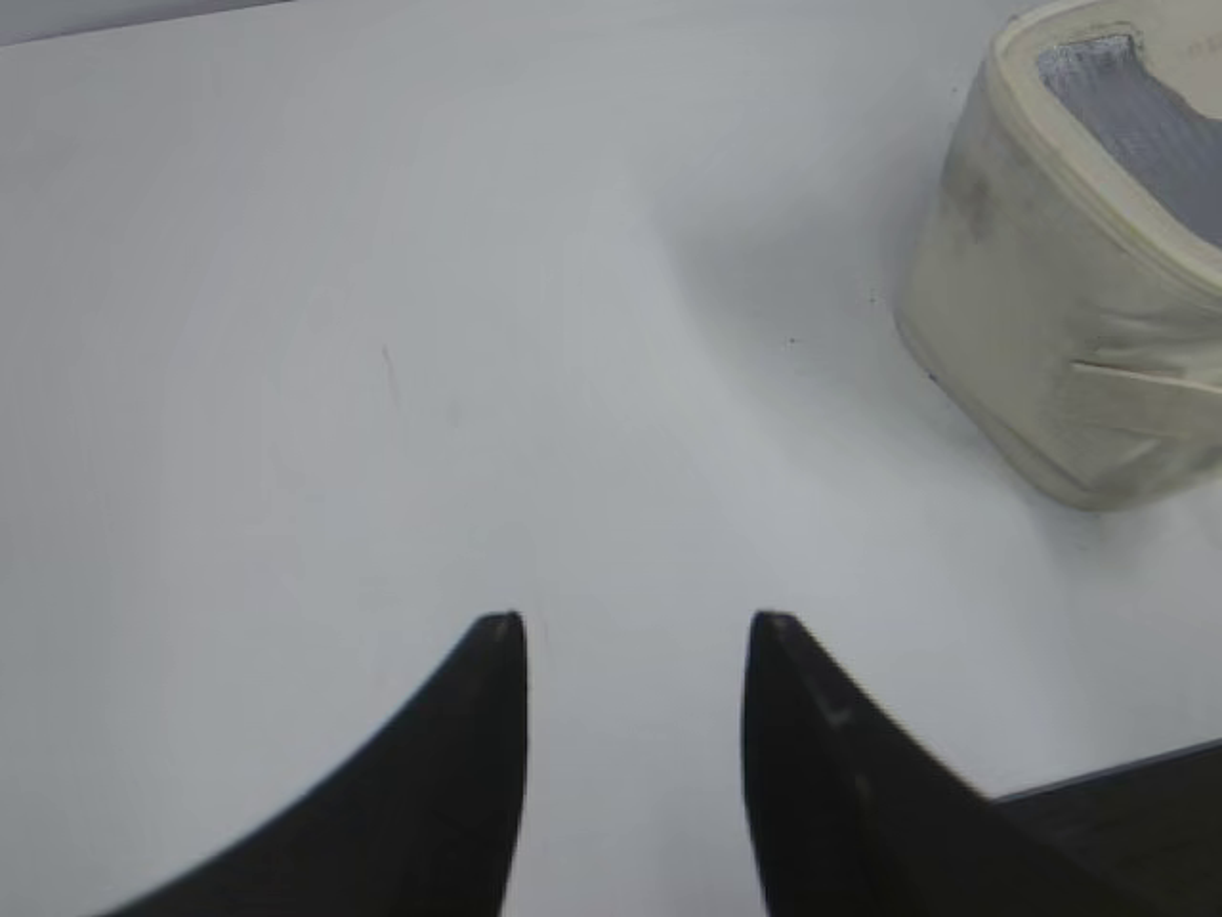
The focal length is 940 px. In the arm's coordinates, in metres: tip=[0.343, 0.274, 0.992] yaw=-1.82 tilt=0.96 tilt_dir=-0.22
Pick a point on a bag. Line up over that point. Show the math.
Bag: pixel (1070, 287)
Spot straight below the gripper: below the image
Error right in the image ≈ 0.148 m
Error up in the image ≈ 0.185 m
Image right, in the arm's axes = (cos(yaw), sin(yaw)) = (cos(-1.82), sin(-1.82)) = (-0.247, -0.969)
Image up, in the arm's axes = (-sin(yaw), cos(yaw)) = (0.969, -0.247)
Move = error right × image right + error up × image up = 0.148 × (-0.247, -0.969) + 0.185 × (0.969, -0.247) = (0.143, -0.189) m
Target = tip + move = (0.343, 0.274) + (0.143, -0.189) = (0.486, 0.085) m
Distance to move = √(0.143² + (-0.189)²) = 0.237 m
Lined up before moving (within 0.02 m)? 0.237 ≥ 0.02, so no
